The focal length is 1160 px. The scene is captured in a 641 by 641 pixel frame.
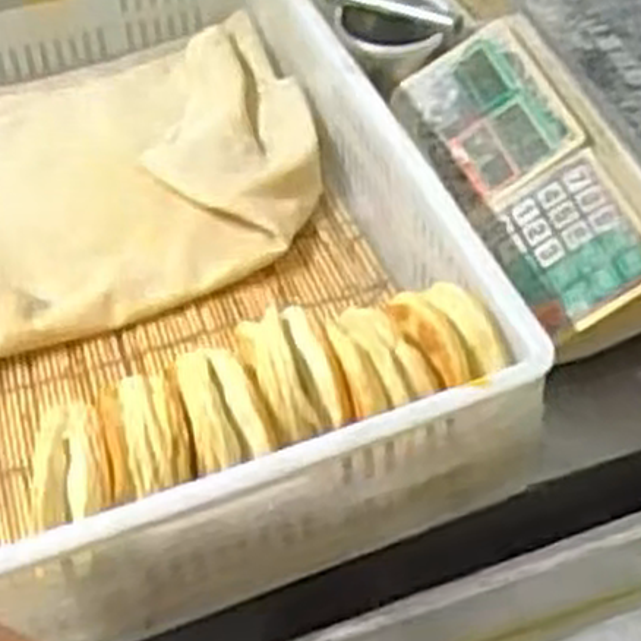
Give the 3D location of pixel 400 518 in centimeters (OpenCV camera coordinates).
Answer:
(4.9, 11.9, 72.0)

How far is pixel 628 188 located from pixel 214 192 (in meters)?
0.34

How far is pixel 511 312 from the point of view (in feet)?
2.39

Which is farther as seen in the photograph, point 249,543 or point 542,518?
point 542,518

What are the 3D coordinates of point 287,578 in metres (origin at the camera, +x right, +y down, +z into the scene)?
(-0.019, 0.153, 0.719)

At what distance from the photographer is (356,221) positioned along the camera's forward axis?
3.139ft

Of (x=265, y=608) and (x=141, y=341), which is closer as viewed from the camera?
(x=265, y=608)

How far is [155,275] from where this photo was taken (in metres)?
0.92

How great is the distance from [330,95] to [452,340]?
1.108 ft

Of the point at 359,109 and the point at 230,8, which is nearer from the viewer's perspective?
the point at 359,109

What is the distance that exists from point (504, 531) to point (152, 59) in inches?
25.41

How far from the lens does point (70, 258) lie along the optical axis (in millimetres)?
959

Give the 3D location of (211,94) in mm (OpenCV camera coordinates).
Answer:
(-104, -216, 1107)

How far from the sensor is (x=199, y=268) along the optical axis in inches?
36.00

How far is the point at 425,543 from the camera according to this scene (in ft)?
2.45

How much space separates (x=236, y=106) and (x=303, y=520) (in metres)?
0.52

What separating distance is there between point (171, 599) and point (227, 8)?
2.175 ft

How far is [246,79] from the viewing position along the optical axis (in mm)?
1109

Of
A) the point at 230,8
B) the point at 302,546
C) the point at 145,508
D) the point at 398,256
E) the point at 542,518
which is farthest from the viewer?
the point at 230,8

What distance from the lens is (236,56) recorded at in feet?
3.76

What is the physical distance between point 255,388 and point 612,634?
265 mm

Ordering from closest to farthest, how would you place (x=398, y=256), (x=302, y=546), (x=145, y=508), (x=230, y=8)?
(x=145, y=508), (x=302, y=546), (x=398, y=256), (x=230, y=8)

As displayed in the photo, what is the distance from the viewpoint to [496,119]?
97.3 centimetres
